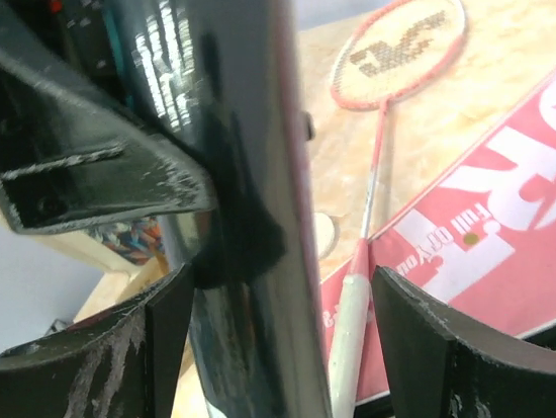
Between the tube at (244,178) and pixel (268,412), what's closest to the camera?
The tube at (244,178)
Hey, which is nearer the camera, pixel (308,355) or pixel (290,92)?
Pixel (290,92)
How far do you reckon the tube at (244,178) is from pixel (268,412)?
~10.9 centimeters
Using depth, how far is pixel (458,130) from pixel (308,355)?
~33.8 centimeters
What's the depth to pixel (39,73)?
~12.4 centimeters
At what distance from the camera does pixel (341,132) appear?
~54.0 centimeters
